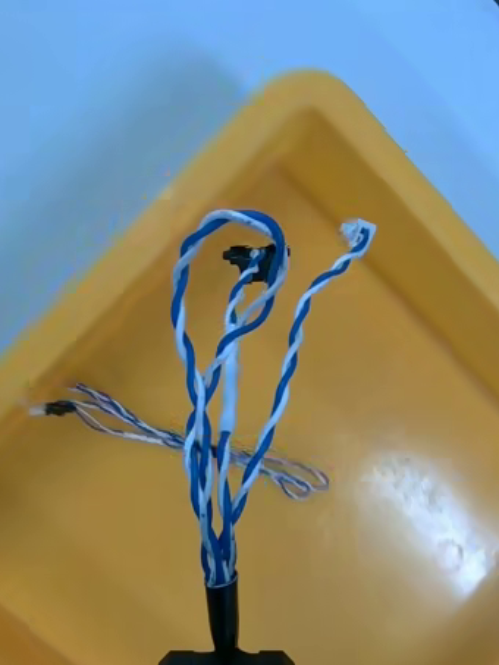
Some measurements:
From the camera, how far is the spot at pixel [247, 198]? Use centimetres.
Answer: 30.7 cm
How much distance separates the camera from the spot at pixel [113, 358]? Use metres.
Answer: 0.293 m
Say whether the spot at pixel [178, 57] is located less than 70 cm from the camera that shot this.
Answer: yes
